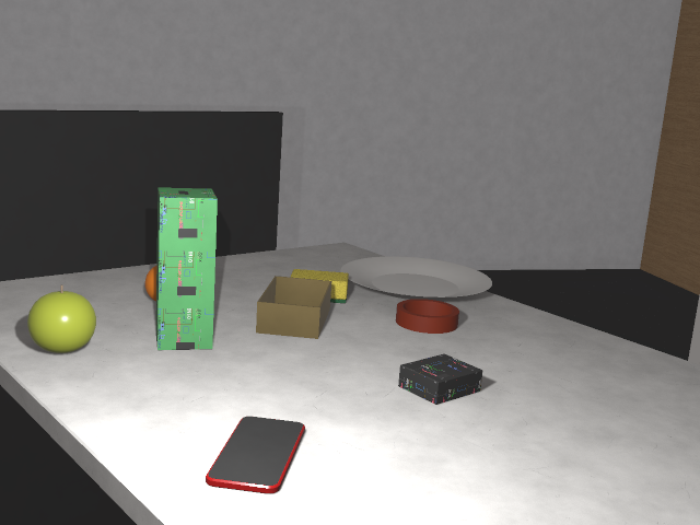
Q1. In three-dimensional space, how far apart are the tray at x=293, y=315 and the box at x=440, y=378? Reply in plain English.
A1. The real-world distance between the tray at x=293, y=315 and the box at x=440, y=378 is approximately 0.269 m.

Q2. how far between the phone at x=256, y=455 and the plate at x=417, y=277
Reply in plain English.
A2. The distance separating the phone at x=256, y=455 and the plate at x=417, y=277 is roughly 0.757 m.

Q3. Could you tell me how far apart the surface at x=399, y=349 and the surface at x=62, y=501 really are? Reply in plain English.
A3. The straight-line distance between the surface at x=399, y=349 and the surface at x=62, y=501 is 0.998 m.

Q4. Can you tell me which is farther away, the phone at x=256, y=455 or the plate at x=417, y=277? Reply in plain English.
A4. As for the phone at x=256, y=455 and the plate at x=417, y=277, the farther away is the plate.

Q5. I need the actual distance from the surface at x=422, y=271 to the surface at x=428, y=349, not the on-screen one. Reply in plain English.
A5. The distance from the surface at x=422, y=271 to the surface at x=428, y=349 is 0.397 m.

Q6. i need the depth for the surface at x=409, y=488
Reply in plain English.
A6. The camera depth at the surface at x=409, y=488 is 0.815 m.

Q7. What's the depth to the tray at x=293, y=315? Reply in plain English.
A7. From the viewpoint of this photo, the tray at x=293, y=315 is 1.199 m away.

